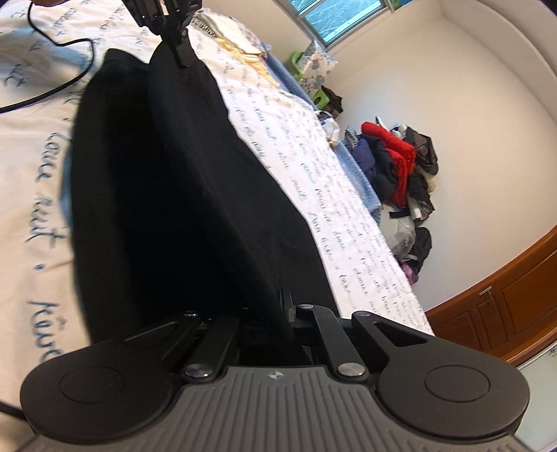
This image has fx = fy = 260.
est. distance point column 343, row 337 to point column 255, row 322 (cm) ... 3.7
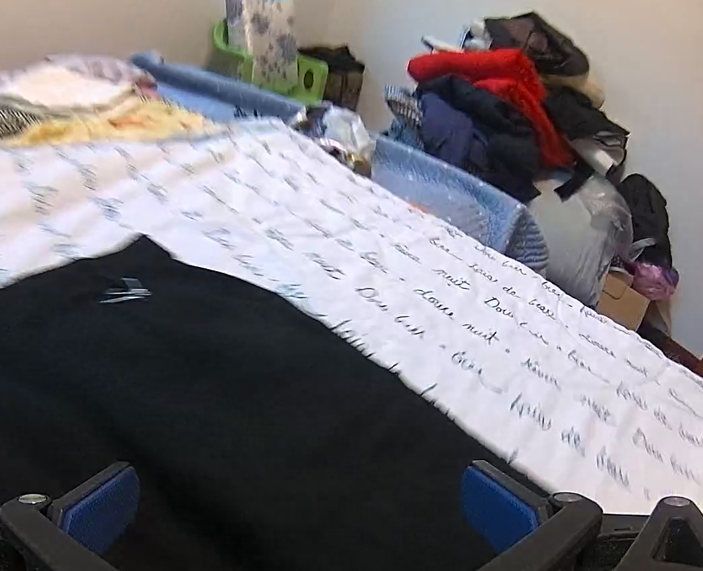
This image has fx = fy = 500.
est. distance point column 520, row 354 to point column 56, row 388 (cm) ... 35.8
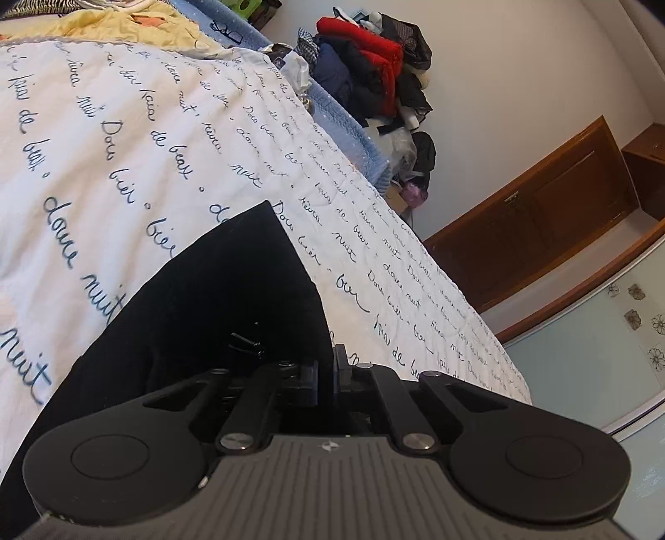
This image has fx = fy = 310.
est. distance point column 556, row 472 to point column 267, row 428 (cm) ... 6.7
